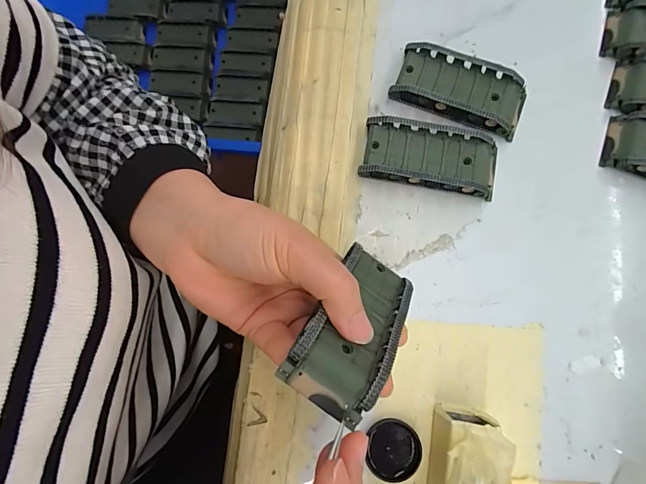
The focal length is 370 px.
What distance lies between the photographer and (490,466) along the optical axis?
0.676 feet

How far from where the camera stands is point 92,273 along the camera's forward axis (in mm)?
172

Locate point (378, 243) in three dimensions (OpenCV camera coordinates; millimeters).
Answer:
(40, 1, 263)

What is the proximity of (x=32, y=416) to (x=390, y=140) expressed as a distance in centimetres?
25.1

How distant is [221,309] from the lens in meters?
0.197

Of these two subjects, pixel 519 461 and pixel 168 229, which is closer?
pixel 168 229

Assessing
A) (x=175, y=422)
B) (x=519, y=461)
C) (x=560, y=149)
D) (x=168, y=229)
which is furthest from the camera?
(x=175, y=422)

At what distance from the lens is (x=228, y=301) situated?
19.6 centimetres

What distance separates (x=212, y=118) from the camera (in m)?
0.580

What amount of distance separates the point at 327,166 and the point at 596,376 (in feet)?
0.763

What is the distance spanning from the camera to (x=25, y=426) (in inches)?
6.08

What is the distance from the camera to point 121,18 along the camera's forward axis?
1.974 feet

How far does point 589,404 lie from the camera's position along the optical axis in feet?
0.803

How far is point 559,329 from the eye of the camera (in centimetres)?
25.4

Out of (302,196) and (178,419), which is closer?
(302,196)

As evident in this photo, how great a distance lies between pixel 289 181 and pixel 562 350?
22.2 centimetres

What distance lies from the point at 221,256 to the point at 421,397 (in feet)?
0.534

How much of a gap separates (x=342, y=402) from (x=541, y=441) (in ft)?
0.547

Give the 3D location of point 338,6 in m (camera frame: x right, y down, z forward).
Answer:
(0.012, -0.185, 0.287)

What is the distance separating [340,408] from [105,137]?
0.196 metres

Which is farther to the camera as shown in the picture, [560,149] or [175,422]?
[175,422]

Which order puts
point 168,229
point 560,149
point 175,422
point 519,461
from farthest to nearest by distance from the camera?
point 175,422 > point 560,149 > point 519,461 > point 168,229

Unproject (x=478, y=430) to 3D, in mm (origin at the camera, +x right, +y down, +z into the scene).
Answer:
(87, 107, 207)
